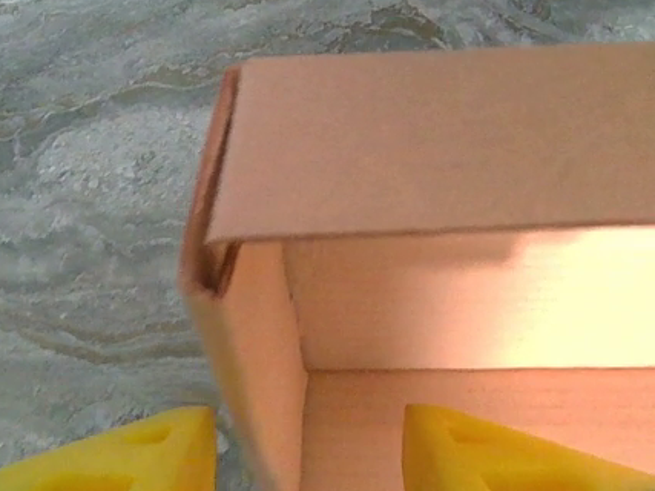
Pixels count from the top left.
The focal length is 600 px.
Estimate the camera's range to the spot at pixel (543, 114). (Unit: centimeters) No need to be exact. 8
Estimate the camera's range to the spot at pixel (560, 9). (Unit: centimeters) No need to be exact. 25
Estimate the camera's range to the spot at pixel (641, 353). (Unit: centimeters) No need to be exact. 16
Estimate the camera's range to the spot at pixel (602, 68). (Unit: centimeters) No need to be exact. 8
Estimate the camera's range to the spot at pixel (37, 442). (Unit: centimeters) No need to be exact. 16
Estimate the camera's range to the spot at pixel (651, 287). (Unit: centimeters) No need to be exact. 13
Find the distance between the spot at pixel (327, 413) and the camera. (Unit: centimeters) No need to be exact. 16
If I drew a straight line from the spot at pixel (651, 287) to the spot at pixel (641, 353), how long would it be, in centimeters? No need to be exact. 3
